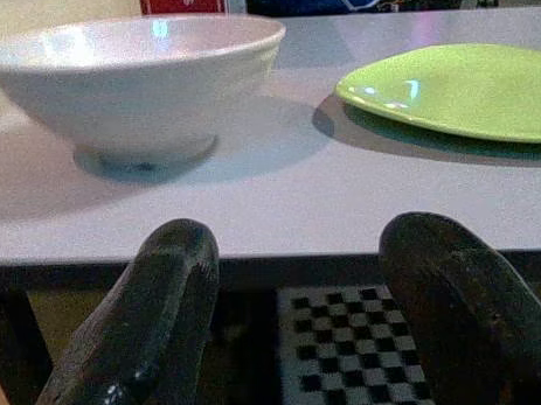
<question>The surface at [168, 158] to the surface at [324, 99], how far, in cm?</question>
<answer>Straight line: 15.4 centimeters.</answer>
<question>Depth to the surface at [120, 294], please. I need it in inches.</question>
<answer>I'd estimate 2.8 inches.</answer>
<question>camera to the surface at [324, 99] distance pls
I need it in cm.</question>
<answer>Estimated at 36.7 centimeters.</answer>
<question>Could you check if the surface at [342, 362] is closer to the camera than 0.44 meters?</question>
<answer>No</answer>
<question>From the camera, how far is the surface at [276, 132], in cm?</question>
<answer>Looks like 31.1 centimeters.</answer>
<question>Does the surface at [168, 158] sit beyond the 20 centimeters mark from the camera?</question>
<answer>Yes</answer>
